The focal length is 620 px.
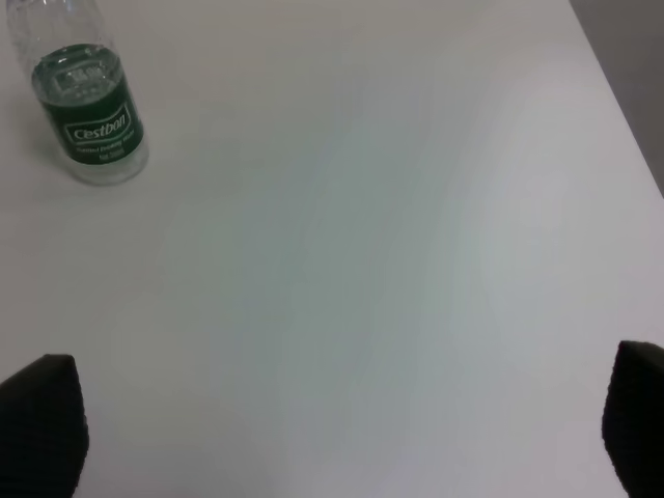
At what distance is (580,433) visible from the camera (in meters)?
0.325

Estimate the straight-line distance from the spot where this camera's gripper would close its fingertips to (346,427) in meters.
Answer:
0.214

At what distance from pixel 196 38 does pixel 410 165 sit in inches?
8.61

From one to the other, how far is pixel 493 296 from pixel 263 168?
18.0cm

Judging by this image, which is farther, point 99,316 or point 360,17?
point 360,17

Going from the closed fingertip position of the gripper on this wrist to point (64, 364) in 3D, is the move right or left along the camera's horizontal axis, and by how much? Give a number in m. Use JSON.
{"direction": "left", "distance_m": 0.052}

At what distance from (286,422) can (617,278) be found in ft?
0.722

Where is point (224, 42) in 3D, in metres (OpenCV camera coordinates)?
(-0.088, -0.176, 0.524)

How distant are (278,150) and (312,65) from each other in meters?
0.101

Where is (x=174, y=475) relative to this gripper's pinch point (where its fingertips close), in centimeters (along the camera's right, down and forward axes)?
(-8.1, 7.9, 19.0)

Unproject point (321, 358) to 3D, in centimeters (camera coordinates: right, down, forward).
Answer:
(-0.5, 5.9, 35.0)

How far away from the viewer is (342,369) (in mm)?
346

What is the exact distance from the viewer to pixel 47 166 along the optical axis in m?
0.436

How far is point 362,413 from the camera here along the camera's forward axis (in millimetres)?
330

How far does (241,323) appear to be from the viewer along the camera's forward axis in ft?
1.193

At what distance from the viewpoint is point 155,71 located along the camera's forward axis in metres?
0.496

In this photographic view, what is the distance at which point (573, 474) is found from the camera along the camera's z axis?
0.311 m

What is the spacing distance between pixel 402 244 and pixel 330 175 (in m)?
0.076

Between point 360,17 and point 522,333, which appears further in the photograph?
point 360,17

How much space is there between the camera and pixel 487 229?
0.411 m

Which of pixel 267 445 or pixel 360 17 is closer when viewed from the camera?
pixel 267 445

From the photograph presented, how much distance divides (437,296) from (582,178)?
15.0cm

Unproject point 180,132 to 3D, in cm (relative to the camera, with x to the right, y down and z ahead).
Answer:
(-10.9, -8.8, 45.8)

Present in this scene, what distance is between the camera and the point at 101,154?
1.264ft

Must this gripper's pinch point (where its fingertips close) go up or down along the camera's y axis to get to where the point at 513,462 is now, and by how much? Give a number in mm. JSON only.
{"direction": "down", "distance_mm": 74}
